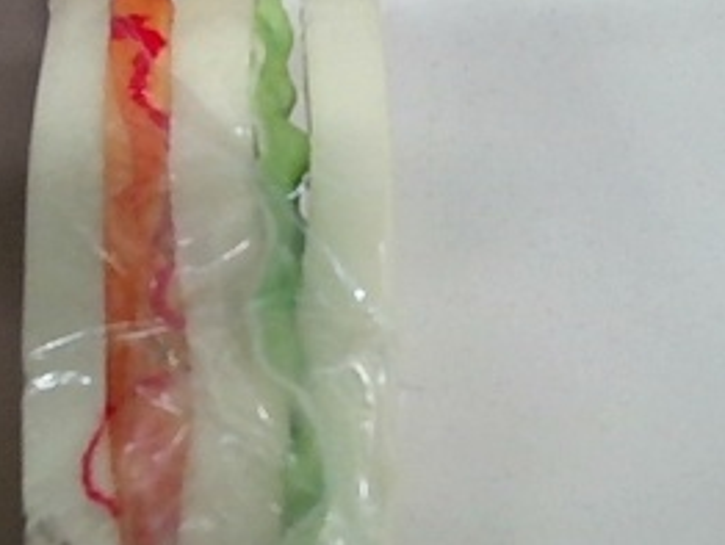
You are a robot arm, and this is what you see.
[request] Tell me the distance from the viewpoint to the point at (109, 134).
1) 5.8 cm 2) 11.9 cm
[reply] 2
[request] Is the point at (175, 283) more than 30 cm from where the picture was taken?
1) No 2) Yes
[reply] 1
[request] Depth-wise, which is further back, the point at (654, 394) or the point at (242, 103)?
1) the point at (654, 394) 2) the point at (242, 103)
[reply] 1
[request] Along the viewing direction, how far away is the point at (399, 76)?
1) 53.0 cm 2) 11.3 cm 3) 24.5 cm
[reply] 3
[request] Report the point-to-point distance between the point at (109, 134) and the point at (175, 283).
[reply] 1.9 cm
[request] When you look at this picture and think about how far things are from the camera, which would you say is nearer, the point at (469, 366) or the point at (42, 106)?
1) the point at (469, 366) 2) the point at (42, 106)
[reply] 2
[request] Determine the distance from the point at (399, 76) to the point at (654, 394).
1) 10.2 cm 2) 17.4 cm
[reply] 1
